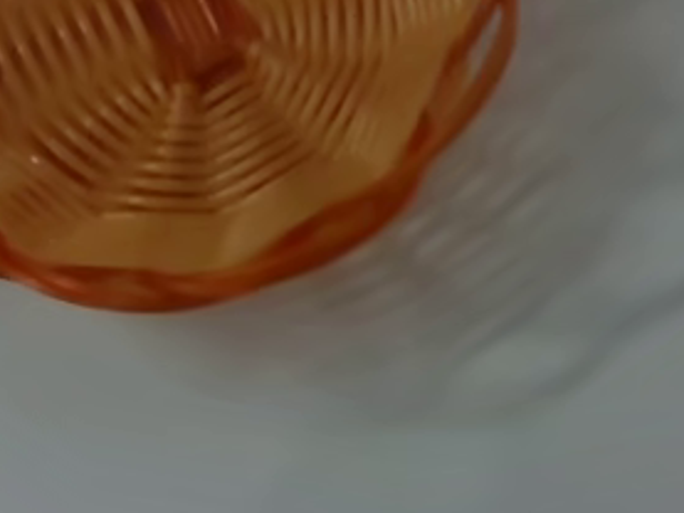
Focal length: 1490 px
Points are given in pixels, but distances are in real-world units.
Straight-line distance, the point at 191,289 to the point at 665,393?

8 cm

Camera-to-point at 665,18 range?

26 cm

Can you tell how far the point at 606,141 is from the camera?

25 cm

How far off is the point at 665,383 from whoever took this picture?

24 cm

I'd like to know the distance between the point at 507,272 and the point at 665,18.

5 cm

